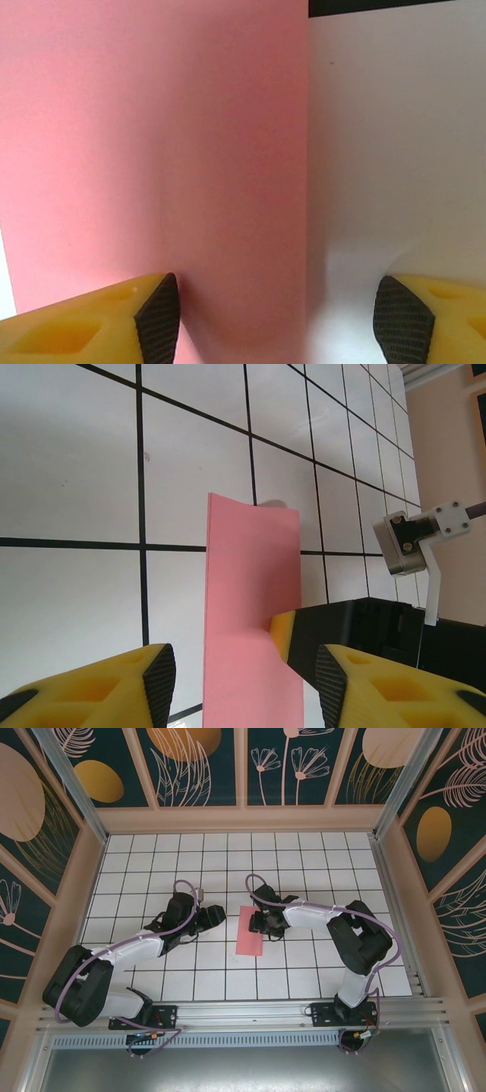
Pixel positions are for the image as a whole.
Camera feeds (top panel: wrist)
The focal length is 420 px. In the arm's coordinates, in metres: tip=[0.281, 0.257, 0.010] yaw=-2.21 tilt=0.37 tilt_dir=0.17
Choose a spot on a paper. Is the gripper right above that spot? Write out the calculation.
Paper: at (147, 92)
Going straight down, the gripper lands at: (283, 291)
Error right in the picture ≈ -0.029 m
Error up in the picture ≈ 0.044 m
Picture right, in the arm's axes = (cos(yaw), sin(yaw)) = (cos(-2.21), sin(-2.21)) = (-0.597, -0.803)
Picture up, in the arm's axes = (-sin(yaw), cos(yaw)) = (0.803, -0.597)
Move = error right × picture right + error up × picture up = -0.029 × (-0.597, -0.803) + 0.044 × (0.803, -0.597) = (0.053, -0.003) m
Target = tip + move = (0.281, 0.257) + (0.053, -0.003) = (0.334, 0.254) m
Length of the move = √(0.053² + (-0.003)²) = 0.053 m
Lined up (within 0.02 m)? 0.053 ≥ 0.02, so no
